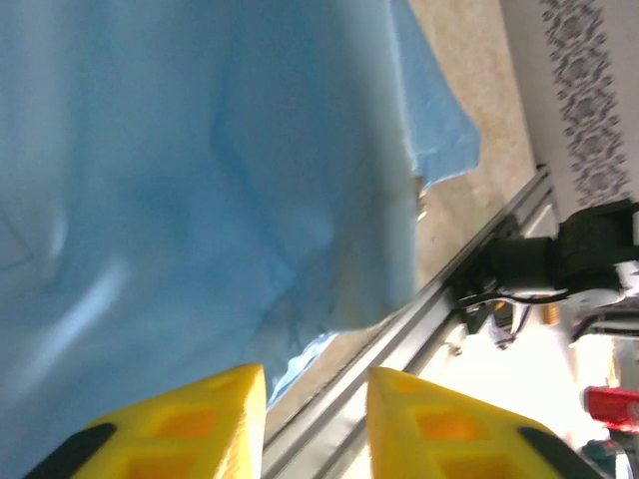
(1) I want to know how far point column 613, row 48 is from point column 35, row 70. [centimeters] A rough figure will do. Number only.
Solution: 70
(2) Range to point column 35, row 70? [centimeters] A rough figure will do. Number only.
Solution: 16
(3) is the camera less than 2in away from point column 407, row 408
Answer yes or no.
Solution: No
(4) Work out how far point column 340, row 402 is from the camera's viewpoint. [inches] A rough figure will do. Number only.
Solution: 11
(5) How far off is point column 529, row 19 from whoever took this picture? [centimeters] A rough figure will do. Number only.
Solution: 60
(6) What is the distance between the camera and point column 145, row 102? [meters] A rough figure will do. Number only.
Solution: 0.19
